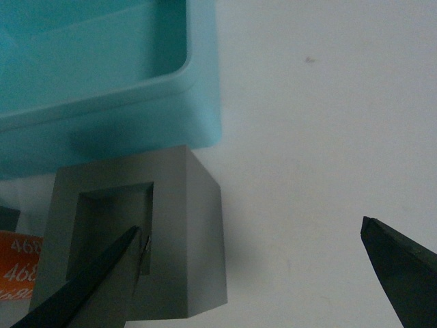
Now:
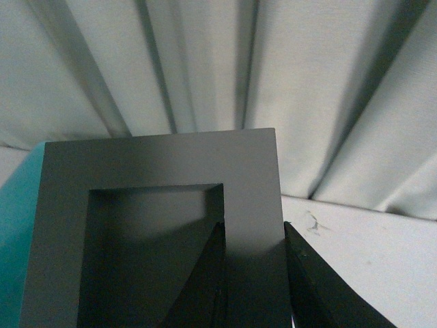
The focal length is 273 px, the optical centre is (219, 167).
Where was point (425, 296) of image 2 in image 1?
out of view
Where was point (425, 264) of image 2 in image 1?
out of view
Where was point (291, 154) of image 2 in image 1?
out of view
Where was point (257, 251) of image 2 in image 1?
moved
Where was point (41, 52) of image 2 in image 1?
out of view
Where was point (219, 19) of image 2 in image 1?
out of view
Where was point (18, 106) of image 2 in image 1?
out of view
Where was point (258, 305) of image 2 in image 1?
moved
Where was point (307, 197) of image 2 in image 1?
out of view
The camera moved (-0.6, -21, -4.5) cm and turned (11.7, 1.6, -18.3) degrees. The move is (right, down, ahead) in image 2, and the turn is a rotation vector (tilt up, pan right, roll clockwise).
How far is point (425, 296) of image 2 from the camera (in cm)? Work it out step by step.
Same point in image 1: out of view, so can't triangulate
Estimated depth ≈ 33.4 cm
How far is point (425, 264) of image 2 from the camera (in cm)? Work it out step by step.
Same point in image 1: out of view, so can't triangulate
Estimated depth ≈ 35.6 cm
